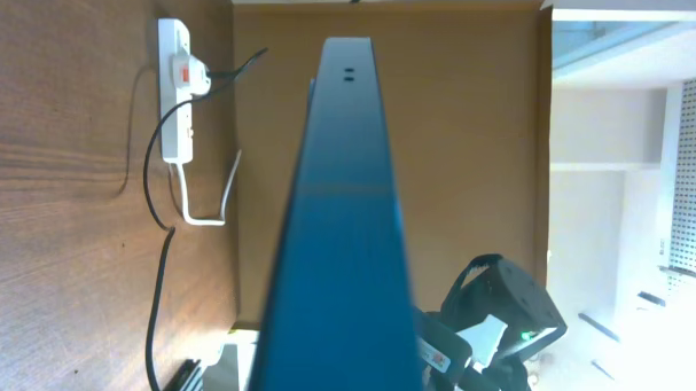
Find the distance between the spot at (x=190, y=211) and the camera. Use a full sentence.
From the lens, the spot at (x=190, y=211) is about 64.3 cm away.

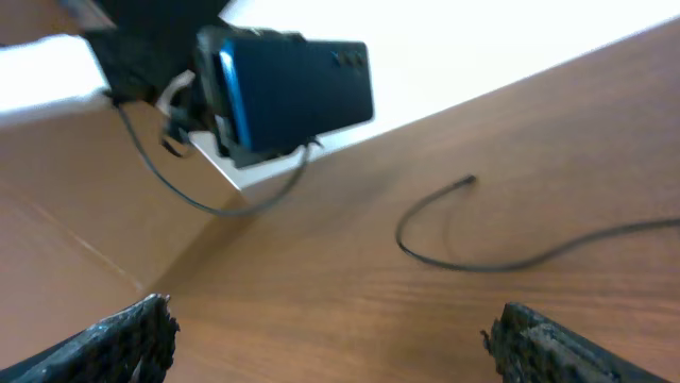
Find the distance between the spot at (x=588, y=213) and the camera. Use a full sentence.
From the lens, the spot at (x=588, y=213) is about 28.6 cm away.

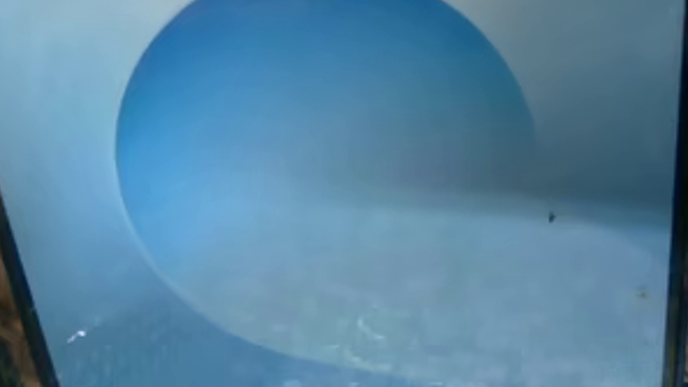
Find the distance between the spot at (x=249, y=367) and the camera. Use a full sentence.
From the lens, the spot at (x=249, y=367) is about 9.3 cm away.

